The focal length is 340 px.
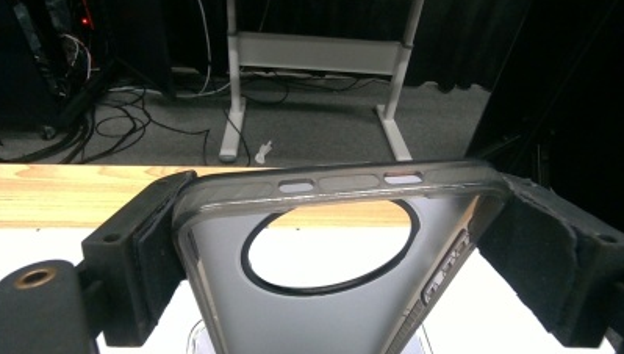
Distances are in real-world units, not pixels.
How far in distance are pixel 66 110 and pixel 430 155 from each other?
1.635 m

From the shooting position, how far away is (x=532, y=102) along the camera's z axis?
1.107 meters

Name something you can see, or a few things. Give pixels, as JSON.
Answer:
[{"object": "smoky translucent phone case", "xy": [332, 304]}]

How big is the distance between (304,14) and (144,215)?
1.659 metres

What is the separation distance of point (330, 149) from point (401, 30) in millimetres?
664

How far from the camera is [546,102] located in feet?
3.471

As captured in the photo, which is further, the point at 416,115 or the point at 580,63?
the point at 416,115

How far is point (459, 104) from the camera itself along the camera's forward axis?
2.021 m

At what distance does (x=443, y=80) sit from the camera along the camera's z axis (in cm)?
208.1

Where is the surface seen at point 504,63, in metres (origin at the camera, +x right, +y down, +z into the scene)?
(0.601, -0.354, 1.061)

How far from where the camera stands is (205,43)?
1.718 m

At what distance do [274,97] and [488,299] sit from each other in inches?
68.88

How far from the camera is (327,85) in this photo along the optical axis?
2.058m

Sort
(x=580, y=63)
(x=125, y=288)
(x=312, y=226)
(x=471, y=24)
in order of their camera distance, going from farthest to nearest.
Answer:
(x=471, y=24)
(x=580, y=63)
(x=312, y=226)
(x=125, y=288)

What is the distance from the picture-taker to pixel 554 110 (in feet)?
3.483

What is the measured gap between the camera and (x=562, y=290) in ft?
0.236

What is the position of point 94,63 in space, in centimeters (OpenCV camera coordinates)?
(-108.6, -56.6, 168.5)

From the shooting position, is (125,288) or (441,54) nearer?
(125,288)
